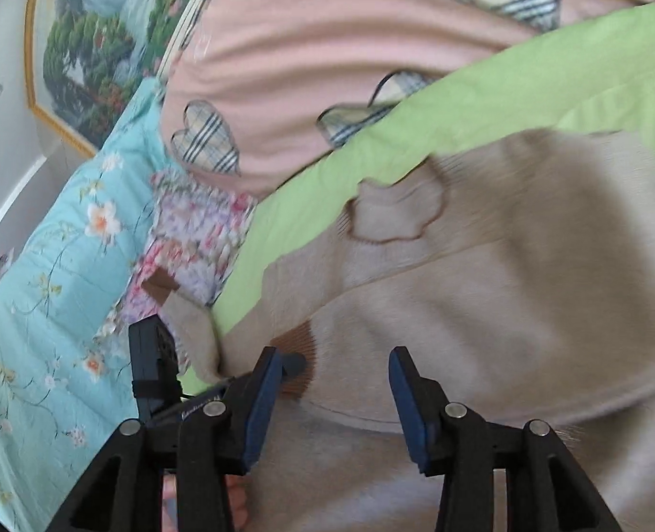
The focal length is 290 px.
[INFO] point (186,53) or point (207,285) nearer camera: point (186,53)
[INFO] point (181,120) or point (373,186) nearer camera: point (373,186)
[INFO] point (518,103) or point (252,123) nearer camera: point (518,103)
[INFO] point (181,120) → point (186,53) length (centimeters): 15.0
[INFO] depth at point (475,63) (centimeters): 27.2
